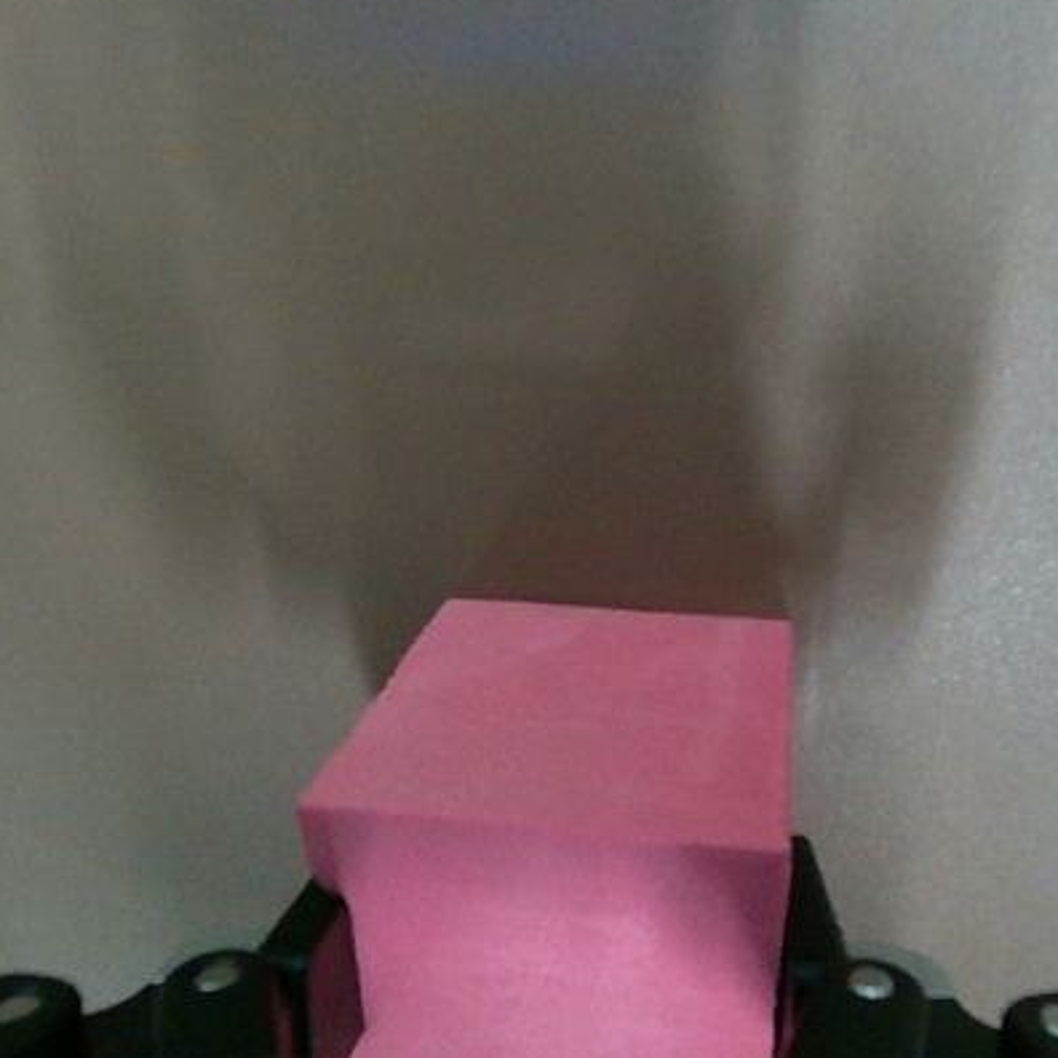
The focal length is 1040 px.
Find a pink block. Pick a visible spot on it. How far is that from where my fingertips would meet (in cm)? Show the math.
Where the fingertips would meet: pixel (576, 918), depth: about 16.4 cm
Pink block: pixel (546, 824), depth: about 12.1 cm
Forward = object depth - fingertip depth = 12.1 - 16.4 = -4.3 cm
Right of the fingertips: about -0.1 cm
Down from the fingertips: about -2.8 cm
Straight-line distance = sqrt(forward^2 + right^2 + down^2) = sqrt((-4.3)^2 + (-0.1)^2 + (-2.8)^2) = 5.1 cm
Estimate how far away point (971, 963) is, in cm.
18.6
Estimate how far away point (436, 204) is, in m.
0.15
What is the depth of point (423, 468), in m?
0.17
